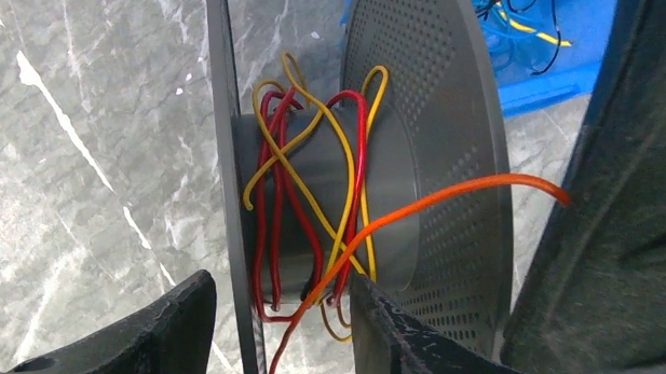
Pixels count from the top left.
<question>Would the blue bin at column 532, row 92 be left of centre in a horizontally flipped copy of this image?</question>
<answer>yes</answer>
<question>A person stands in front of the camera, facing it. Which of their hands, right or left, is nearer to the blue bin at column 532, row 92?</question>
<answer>left</answer>
